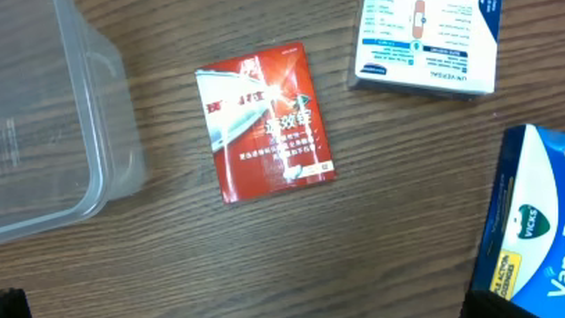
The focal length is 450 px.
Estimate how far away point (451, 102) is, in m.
0.291
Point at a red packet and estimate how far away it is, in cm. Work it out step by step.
Pixel: (271, 150)
Endpoints: (248, 55), (280, 189)
Size in the image = sqrt((280 - 248)^2 + (189 - 55)^2) = 138 px
Real size ≈ 8.4 cm
Distance from the camera = focal length * real size / size in the image = 450 * 8.4 / 138 = 27.4 cm
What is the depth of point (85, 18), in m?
0.327
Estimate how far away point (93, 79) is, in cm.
22.9
